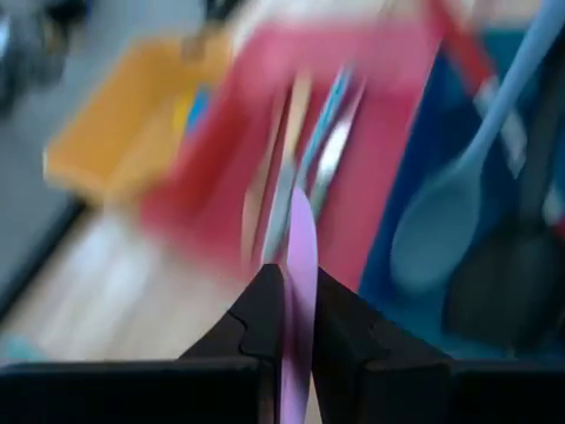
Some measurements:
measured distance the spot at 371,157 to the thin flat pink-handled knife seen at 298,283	282 millimetres
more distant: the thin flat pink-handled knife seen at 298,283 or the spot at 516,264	the spot at 516,264
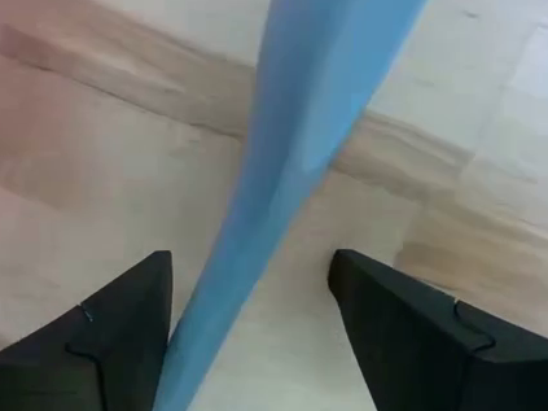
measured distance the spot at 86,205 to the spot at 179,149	31 millimetres
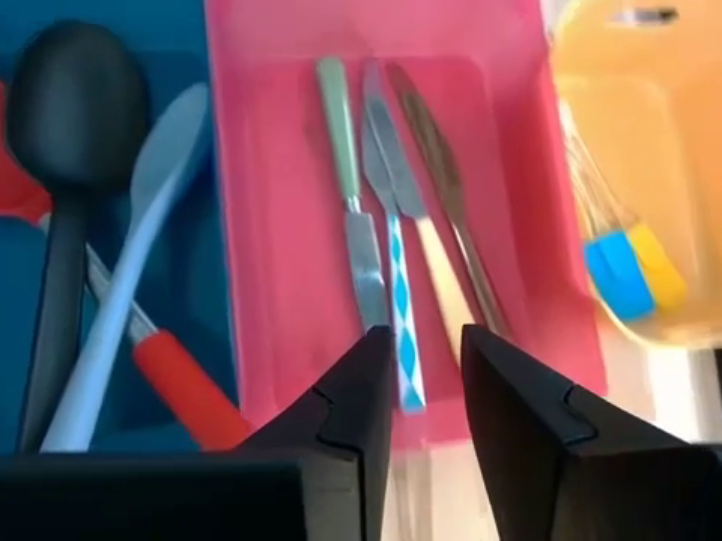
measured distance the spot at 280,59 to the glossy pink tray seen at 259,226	112 millimetres
